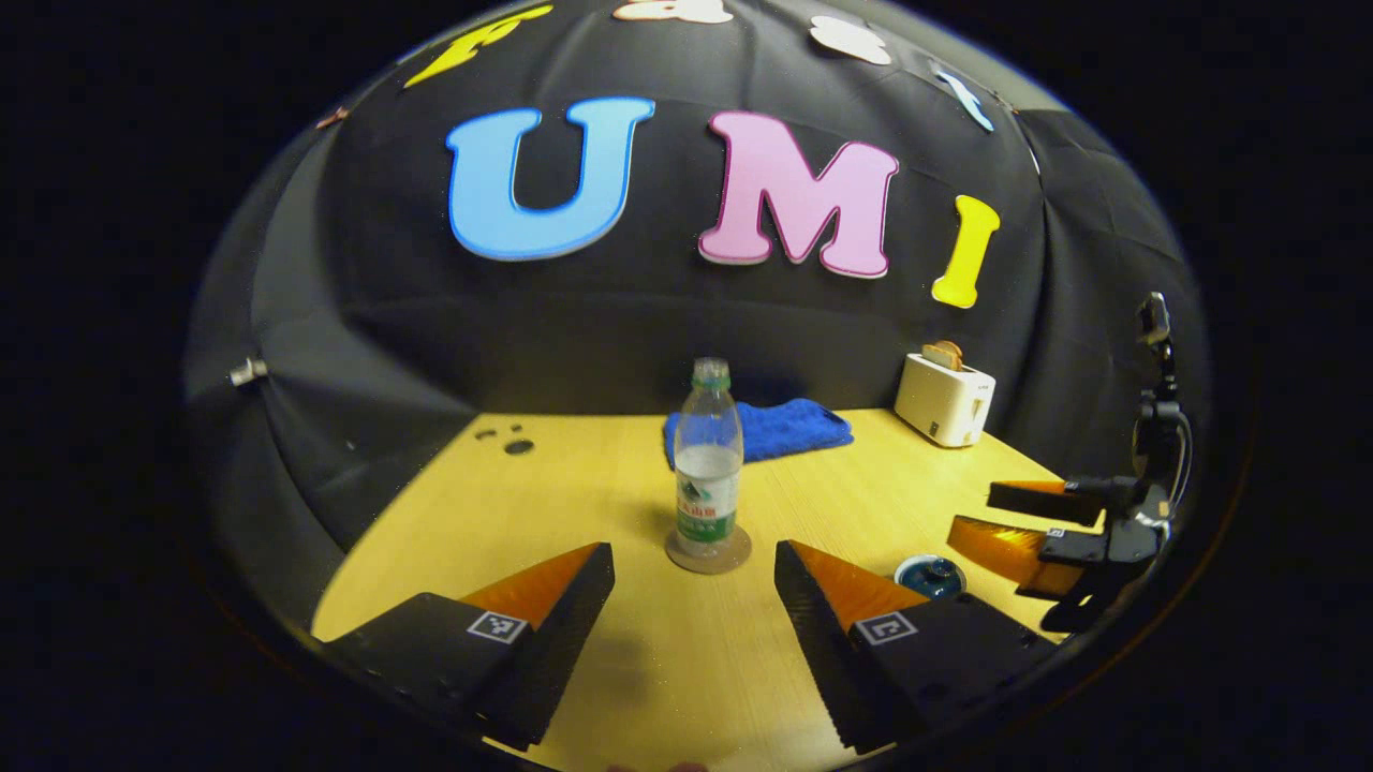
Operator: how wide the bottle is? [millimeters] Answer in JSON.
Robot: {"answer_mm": 61}
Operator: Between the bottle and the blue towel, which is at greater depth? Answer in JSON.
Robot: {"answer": "blue towel"}
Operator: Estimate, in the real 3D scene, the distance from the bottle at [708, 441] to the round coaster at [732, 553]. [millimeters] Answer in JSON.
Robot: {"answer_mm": 189}
